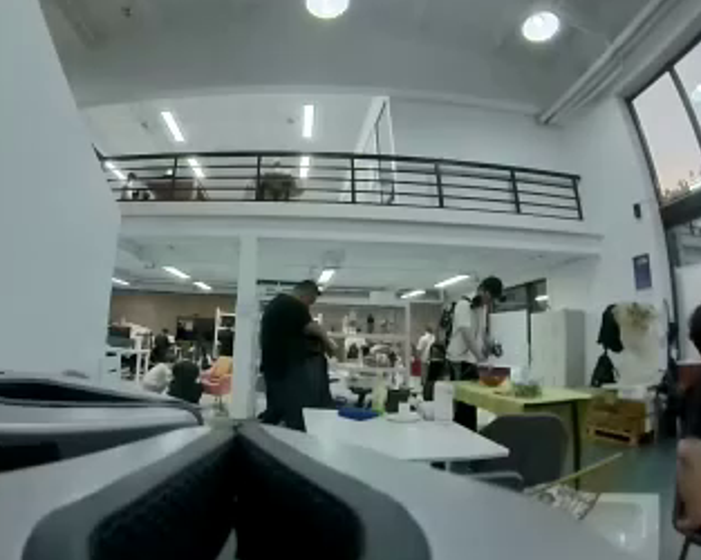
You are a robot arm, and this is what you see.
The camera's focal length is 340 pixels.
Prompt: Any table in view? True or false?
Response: true

